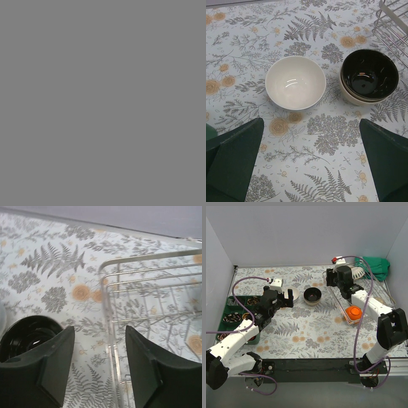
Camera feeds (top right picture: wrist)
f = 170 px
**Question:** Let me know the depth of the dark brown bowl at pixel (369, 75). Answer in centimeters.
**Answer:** 36.0 cm

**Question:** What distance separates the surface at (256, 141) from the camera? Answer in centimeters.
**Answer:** 13.3 cm

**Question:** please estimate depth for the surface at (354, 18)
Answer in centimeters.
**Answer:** 47.6 cm

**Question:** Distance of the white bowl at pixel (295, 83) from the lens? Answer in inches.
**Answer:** 14.5 in

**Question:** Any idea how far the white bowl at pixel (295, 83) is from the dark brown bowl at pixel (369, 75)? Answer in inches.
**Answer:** 6.5 in

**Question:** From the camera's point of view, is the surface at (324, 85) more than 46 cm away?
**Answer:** nope

